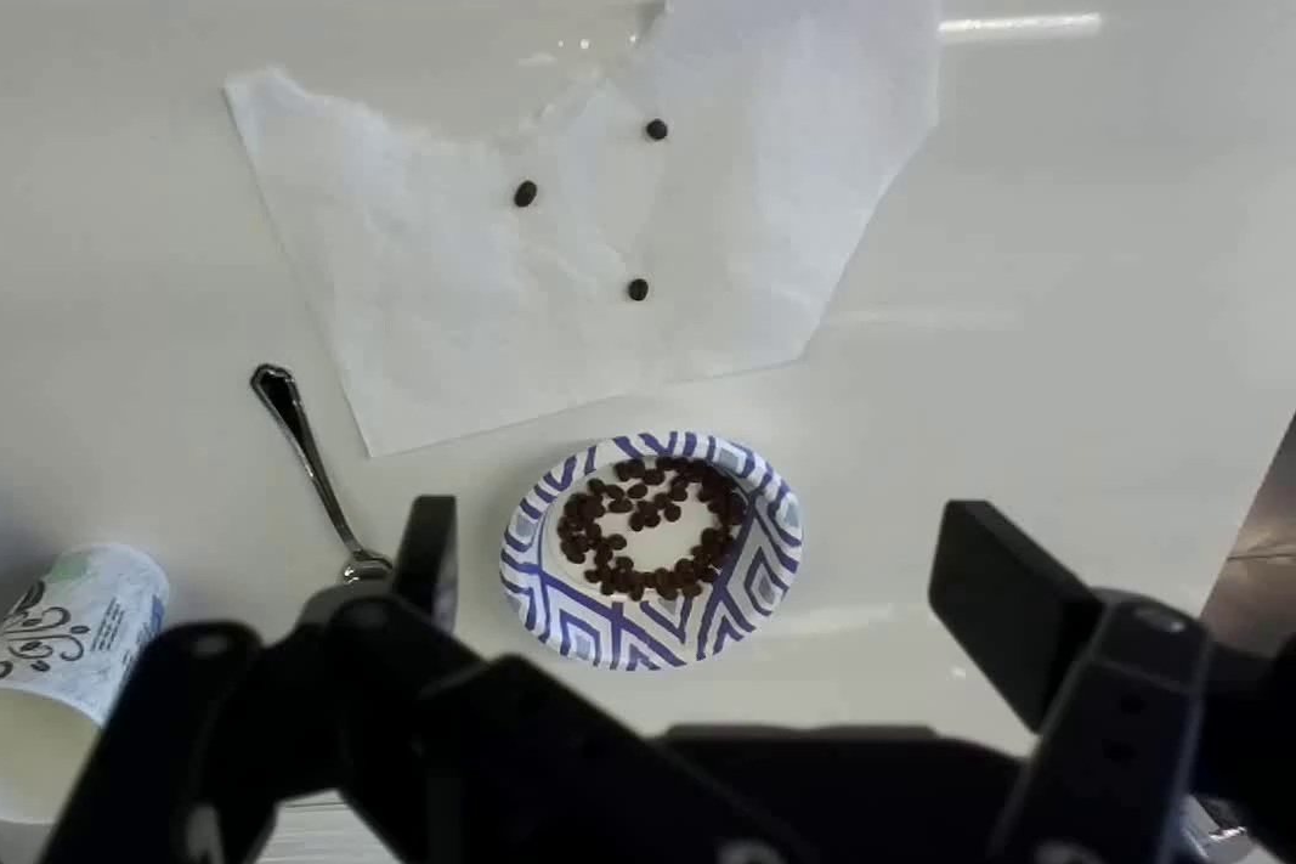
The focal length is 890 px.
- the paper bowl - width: 14.7 centimetres
